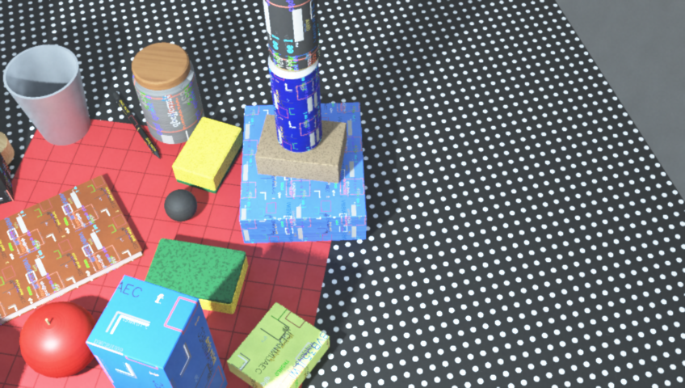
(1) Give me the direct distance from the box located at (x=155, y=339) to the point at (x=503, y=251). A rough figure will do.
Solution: I get 45 cm.
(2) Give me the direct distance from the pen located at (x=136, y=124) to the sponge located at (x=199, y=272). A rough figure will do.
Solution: I get 26 cm.
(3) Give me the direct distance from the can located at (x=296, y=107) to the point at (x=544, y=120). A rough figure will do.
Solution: I get 38 cm.
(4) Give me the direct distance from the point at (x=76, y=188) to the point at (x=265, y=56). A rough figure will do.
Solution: I get 33 cm.
